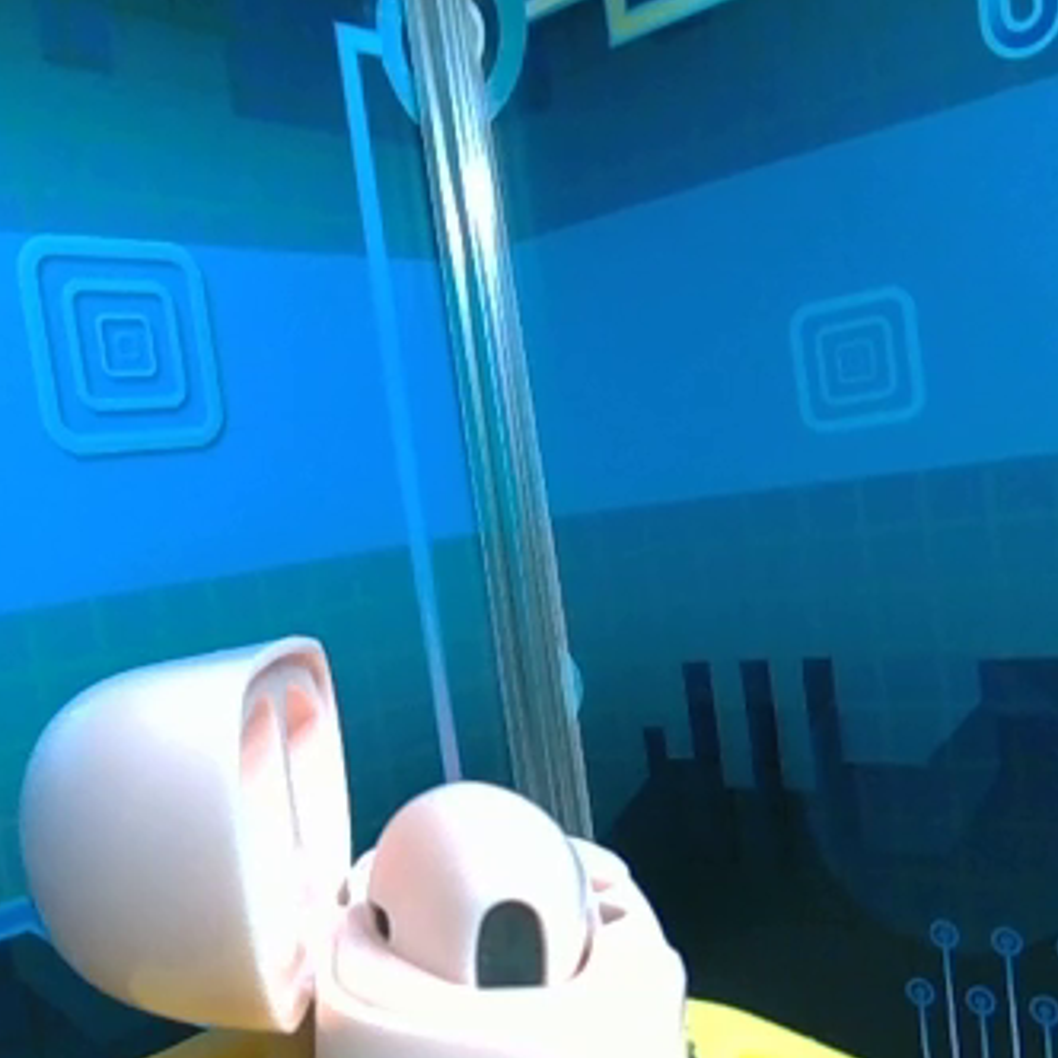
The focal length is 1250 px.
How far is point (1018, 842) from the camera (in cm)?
70.1
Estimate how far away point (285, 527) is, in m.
0.752
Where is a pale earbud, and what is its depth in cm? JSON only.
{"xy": [473, 890], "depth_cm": 6.7}
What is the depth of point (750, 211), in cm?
74.2
